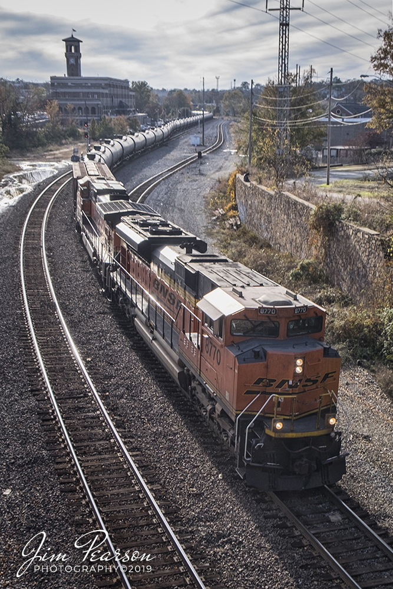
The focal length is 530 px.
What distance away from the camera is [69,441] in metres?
11.8

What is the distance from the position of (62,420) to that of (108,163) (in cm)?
3825

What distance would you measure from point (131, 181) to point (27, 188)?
9.12m

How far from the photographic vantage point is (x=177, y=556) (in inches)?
340

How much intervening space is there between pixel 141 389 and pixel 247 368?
5.38m

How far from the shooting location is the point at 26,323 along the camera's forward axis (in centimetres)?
1894

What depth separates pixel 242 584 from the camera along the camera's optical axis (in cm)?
816

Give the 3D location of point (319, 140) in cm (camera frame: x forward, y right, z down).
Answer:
(4594, 1075, -1345)

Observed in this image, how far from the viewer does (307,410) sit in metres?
10.4

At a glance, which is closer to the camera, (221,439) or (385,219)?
(221,439)

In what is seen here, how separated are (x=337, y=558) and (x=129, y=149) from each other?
178ft

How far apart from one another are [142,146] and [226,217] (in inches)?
1249

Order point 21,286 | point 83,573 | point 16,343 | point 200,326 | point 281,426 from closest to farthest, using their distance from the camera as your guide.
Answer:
1. point 83,573
2. point 281,426
3. point 200,326
4. point 16,343
5. point 21,286

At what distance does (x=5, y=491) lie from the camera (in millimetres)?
10148

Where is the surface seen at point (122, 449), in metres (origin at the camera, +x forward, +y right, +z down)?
(11.56, -1.62, 3.40)

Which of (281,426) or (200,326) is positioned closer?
(281,426)

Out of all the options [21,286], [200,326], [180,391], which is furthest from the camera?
[21,286]

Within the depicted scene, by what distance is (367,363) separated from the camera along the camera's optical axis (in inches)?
625

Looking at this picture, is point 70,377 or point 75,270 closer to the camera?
point 70,377

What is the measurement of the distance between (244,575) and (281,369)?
11.6 ft

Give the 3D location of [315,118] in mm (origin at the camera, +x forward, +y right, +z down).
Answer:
(42875, 9695, -14327)

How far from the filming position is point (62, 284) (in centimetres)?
2317

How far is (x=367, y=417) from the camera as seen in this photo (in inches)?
521
